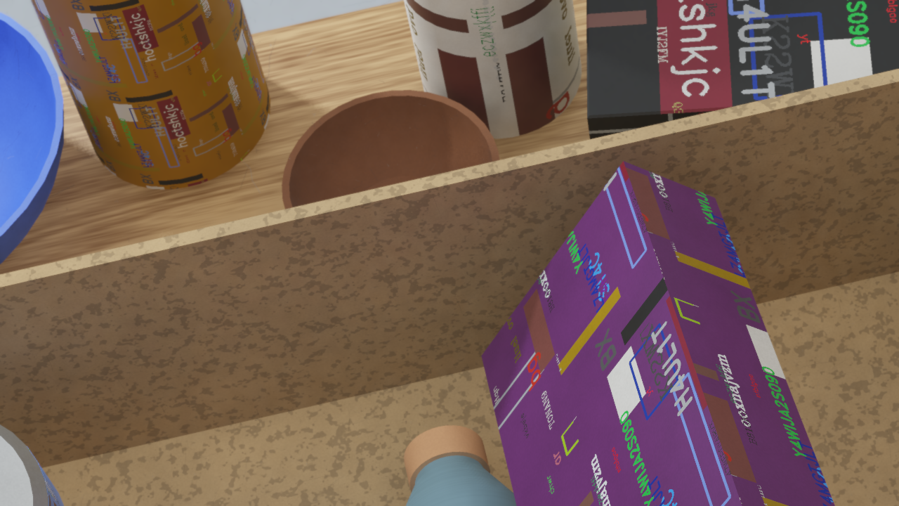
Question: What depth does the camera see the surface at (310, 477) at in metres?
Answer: 0.846 m

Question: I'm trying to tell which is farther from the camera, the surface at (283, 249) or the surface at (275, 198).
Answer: the surface at (275, 198)

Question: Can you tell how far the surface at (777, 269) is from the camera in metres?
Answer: 0.848 m

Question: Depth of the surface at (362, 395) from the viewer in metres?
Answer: 0.865 m

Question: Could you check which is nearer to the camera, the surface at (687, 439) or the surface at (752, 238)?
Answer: the surface at (687, 439)

